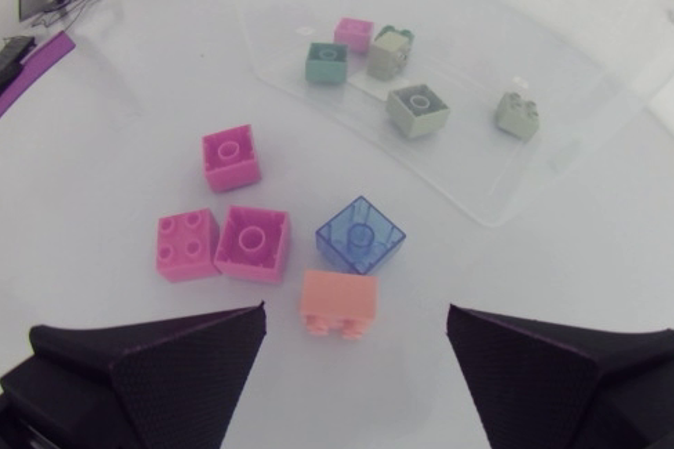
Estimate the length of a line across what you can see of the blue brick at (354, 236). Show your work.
Physical span ≈ 3.2 cm
Edges: (334, 216), (381, 262)
Apparent span = √((381 - 334)² + (262 - 216)²) = 66 px
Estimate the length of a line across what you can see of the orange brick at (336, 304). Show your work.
Physical span ≈ 3.1 cm
Edges: (300, 300), (375, 309)
Apparent span = √((375 - 300)² + (309 - 300)²) = 76 px
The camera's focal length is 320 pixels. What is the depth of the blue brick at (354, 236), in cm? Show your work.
Distance from the camera = focal length × physical span / apparent span = 320 × 3.2 / 66 = 15.5 cm
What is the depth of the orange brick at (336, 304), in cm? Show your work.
Distance from the camera = focal length × physical span / apparent span = 320 × 3.1 / 76 = 13.1 cm
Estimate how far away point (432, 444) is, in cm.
12.7
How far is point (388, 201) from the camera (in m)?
0.187
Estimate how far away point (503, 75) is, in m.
0.276
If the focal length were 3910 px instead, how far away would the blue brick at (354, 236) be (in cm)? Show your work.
Distance from the camera = focal length × physical span / apparent span = 3910 × 3.2 / 66 = 189.6 cm
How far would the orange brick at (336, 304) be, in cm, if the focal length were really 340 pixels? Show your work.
Distance from the camera = focal length × physical span / apparent span = 340 × 3.1 / 76 = 13.9 cm
